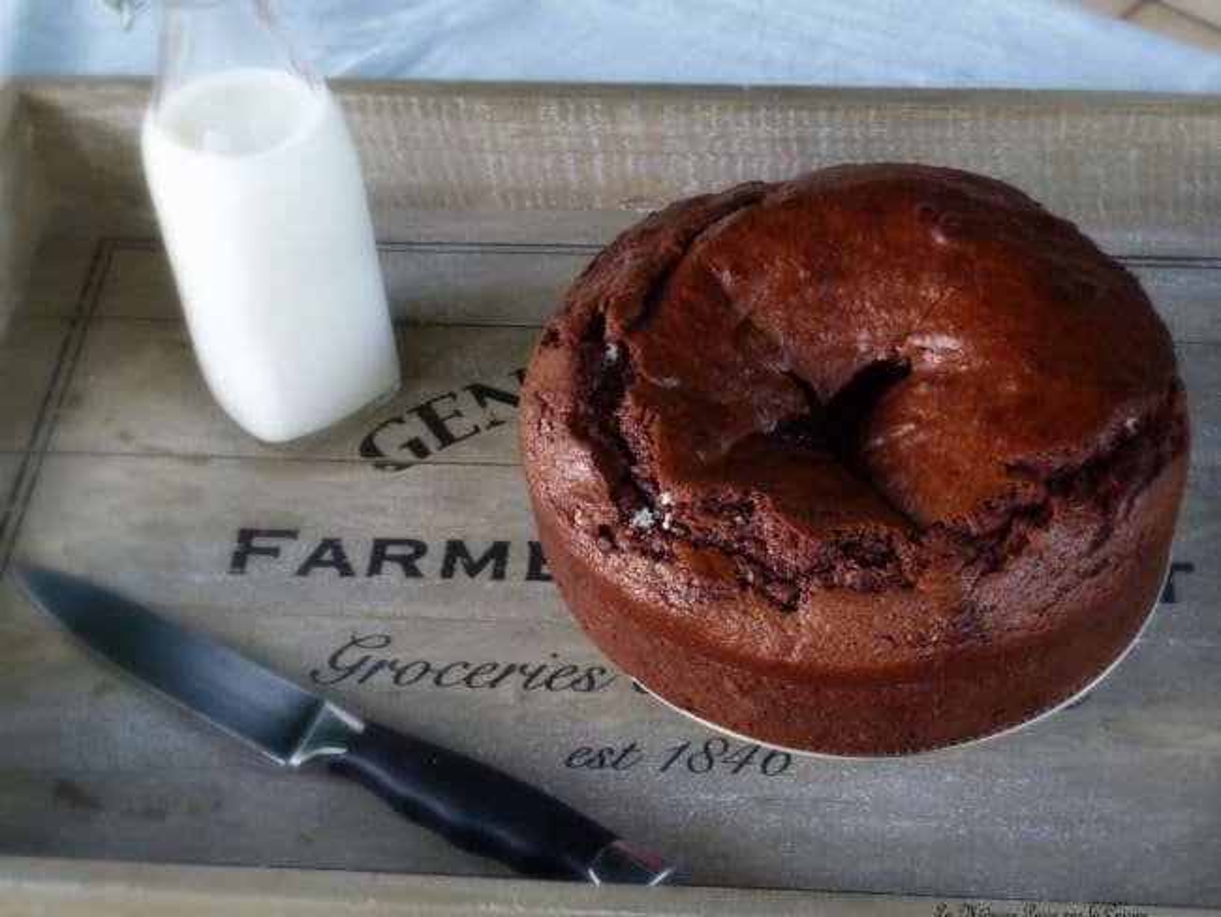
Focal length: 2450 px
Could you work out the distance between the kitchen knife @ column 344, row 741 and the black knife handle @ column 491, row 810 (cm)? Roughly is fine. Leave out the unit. 6
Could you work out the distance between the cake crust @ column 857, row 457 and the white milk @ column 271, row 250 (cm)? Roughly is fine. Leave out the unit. 24
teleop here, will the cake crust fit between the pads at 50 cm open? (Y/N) Y
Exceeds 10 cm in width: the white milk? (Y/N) N
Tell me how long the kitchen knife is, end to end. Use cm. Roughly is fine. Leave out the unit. 24
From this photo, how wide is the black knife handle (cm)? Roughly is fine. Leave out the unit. 3
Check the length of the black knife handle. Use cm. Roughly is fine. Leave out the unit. 11
